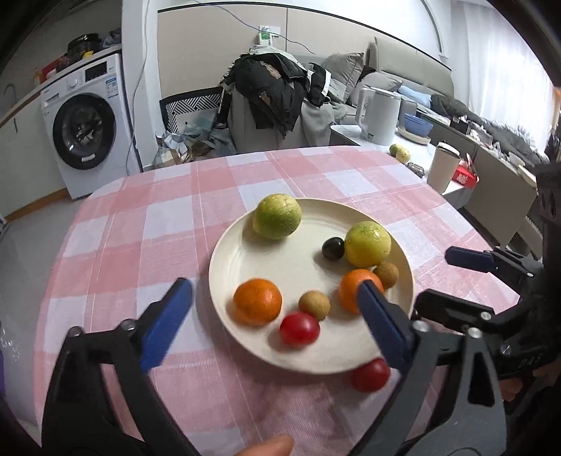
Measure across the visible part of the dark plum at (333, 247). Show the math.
Actual size ≈ 2.9 cm
Edge pixels: (333, 237), (333, 261)
Apparent size = 261 - 237 = 24 px
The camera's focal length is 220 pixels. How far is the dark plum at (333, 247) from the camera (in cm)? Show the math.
Depth = focal length × actual size / apparent size = 220 × 2.9 / 24 = 26.6 cm
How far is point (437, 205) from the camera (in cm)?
35.8
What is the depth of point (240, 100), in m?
1.164
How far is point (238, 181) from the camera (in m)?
0.383
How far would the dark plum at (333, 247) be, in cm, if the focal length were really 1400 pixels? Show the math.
Depth = focal length × actual size / apparent size = 1400 × 2.9 / 24 = 169.2 cm
